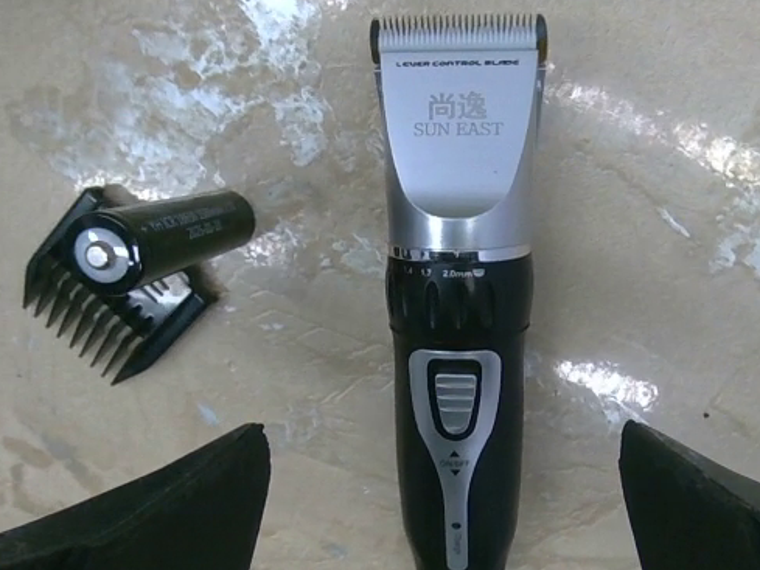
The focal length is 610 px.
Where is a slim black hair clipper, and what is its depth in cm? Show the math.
Location: (460, 339)
Edges: (389, 318), (530, 316)
Size in the image = sqrt((530 - 389)^2 + (318 - 316)^2) = 141 px
True size: about 3.8 cm
Depth = focal length * true size / size in the image = 610 * 3.8 / 141 = 16.4 cm
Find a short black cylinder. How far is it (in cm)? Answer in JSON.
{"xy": [167, 236], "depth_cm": 14.0}
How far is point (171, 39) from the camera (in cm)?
17.5
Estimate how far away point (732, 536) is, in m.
0.089
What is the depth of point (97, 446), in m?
0.223
